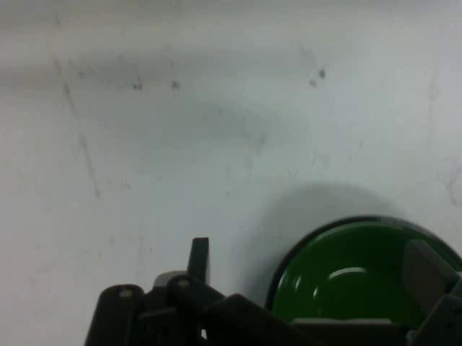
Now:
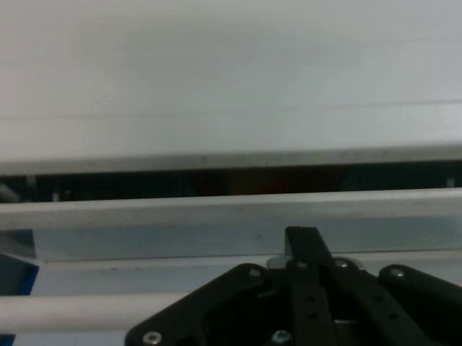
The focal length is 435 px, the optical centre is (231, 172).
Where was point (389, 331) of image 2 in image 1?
on the gripper
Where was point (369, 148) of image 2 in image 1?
out of view
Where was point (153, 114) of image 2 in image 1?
out of view
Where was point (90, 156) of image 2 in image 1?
out of view
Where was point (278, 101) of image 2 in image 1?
out of view
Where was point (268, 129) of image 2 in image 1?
out of view
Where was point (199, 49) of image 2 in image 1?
out of view
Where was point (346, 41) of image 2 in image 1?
out of view
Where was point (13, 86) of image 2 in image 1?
out of view
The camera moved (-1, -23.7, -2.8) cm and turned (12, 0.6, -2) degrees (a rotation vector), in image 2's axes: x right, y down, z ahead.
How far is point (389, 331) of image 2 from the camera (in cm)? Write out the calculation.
Match in image 1: it moves with the camera, so can't triangulate
Estimated depth: about 9.7 cm
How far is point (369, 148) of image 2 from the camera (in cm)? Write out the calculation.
Match in image 1: out of view, so can't triangulate
Estimated depth: about 18.3 cm
